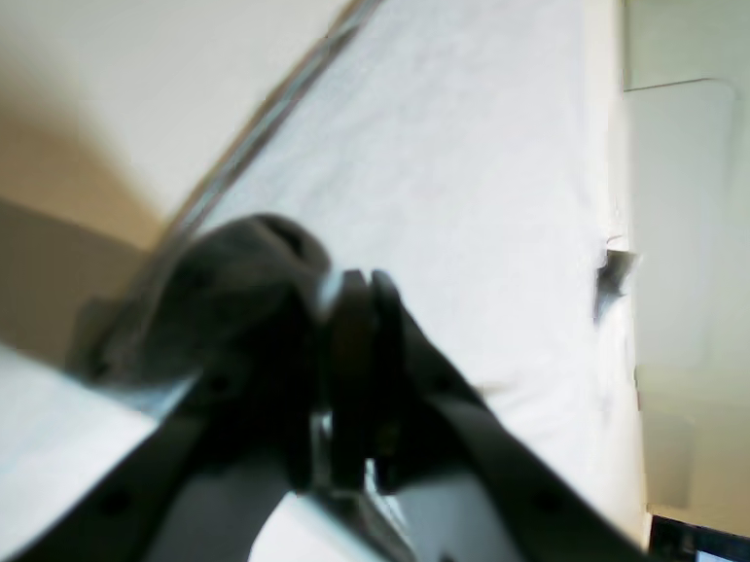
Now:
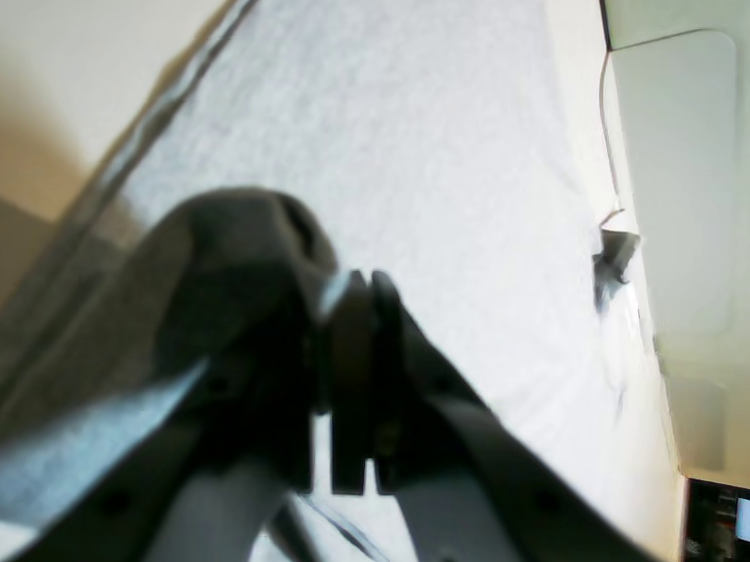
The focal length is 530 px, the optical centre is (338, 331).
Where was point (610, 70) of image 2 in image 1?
[623, 108]
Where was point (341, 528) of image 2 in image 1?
hidden
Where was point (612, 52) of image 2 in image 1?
[626, 92]
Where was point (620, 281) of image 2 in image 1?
[617, 294]
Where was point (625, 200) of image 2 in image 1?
[623, 227]
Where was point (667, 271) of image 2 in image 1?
[654, 303]
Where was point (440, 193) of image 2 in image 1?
[490, 168]
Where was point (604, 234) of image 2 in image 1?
[607, 251]
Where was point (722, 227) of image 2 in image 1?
[707, 263]
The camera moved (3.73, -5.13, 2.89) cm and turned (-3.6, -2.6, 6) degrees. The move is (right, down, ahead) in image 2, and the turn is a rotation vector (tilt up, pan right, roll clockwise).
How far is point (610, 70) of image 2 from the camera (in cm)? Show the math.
Same point in image 1: (623, 108)
Lens distortion: small
Corrected for the turn = (623, 108) rotated by (3.6, 2.6, -6) degrees = (636, 29)
Disparity in y = 29 - 70 = -41 px
Pixels from centre = 29 - 331 = -302 px
Depth = (focal length * move down - pixels from centre * move ahead) / disparity = (530 * (-5.13) - (-302) * 2.89) / (-41) = (-2718.9 - (-872.78)) / (-41) = -1846.12 / (-41) = 45.0 cm
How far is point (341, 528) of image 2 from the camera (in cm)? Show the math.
Same point in image 1: hidden, so can't triangulate
Estimated depth: about 20.3 cm
